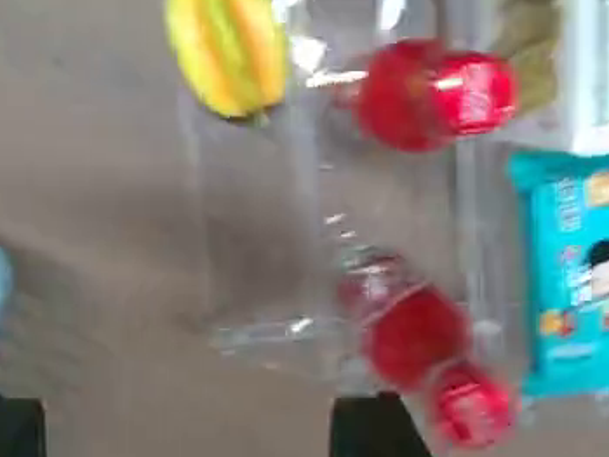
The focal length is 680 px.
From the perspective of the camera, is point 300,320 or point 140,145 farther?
point 300,320

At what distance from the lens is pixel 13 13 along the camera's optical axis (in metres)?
0.448

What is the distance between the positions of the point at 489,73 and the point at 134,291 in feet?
1.106

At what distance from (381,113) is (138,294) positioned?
273mm

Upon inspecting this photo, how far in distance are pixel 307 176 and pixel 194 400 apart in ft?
0.624

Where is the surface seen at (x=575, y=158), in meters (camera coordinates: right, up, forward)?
(0.122, 0.032, 0.317)

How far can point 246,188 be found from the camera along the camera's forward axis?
1.598 feet

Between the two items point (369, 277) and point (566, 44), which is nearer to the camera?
point (566, 44)

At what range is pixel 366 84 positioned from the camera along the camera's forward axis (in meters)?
0.302

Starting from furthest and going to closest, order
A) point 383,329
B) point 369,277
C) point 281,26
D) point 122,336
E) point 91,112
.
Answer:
point 122,336 > point 91,112 > point 281,26 > point 369,277 > point 383,329

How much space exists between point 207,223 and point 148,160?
0.062 metres

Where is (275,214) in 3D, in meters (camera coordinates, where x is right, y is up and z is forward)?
(-0.022, 0.010, 0.492)

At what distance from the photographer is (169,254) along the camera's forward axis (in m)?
0.490

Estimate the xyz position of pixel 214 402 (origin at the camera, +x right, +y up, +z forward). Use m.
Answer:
(-0.069, -0.132, 0.513)

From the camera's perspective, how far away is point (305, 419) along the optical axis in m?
0.522

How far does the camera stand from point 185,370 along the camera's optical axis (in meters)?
0.506

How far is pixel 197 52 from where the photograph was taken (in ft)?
1.364

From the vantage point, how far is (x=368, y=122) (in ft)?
1.009

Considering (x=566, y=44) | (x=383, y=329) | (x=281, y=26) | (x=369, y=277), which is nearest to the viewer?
(x=566, y=44)

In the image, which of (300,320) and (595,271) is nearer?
(595,271)

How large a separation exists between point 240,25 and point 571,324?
250 mm

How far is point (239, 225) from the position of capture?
1.611 ft

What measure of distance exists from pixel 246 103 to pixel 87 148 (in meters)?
0.129
